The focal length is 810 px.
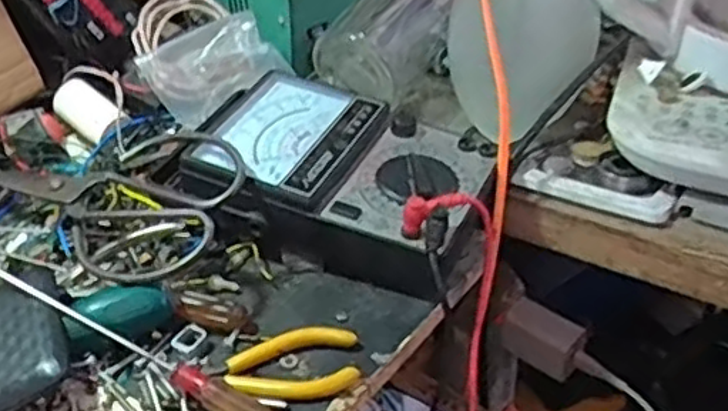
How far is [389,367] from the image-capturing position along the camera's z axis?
0.417 meters

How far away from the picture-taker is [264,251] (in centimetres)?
47.2

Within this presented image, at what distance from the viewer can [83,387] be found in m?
0.402

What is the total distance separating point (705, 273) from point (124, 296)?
12.42 inches

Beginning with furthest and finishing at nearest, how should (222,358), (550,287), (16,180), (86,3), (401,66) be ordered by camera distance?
(550,287), (401,66), (86,3), (16,180), (222,358)

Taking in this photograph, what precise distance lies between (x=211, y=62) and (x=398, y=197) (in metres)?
0.187

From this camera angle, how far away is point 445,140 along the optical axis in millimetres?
501

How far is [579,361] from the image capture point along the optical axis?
57.5cm

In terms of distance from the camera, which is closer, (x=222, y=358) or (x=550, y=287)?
(x=222, y=358)

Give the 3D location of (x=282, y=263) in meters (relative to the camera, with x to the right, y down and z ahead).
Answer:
(-0.048, 0.034, 0.470)

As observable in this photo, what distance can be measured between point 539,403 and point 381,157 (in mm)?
392

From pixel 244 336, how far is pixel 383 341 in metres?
0.074

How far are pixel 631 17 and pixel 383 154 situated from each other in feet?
0.561

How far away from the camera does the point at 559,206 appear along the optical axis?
502 millimetres

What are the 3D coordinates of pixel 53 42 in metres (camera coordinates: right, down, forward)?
(-0.234, -0.123, 0.595)

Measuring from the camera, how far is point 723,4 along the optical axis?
518 mm

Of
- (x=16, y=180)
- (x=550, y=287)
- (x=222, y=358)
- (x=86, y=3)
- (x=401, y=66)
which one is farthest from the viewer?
(x=550, y=287)

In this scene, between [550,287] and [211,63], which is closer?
[211,63]

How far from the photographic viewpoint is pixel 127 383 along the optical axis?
40.0 cm

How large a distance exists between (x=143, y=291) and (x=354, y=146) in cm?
15.2

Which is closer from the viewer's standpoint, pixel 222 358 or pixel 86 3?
pixel 222 358

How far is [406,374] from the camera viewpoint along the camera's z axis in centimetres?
50.3

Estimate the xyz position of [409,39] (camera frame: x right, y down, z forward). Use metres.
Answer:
(0.033, -0.125, 0.627)
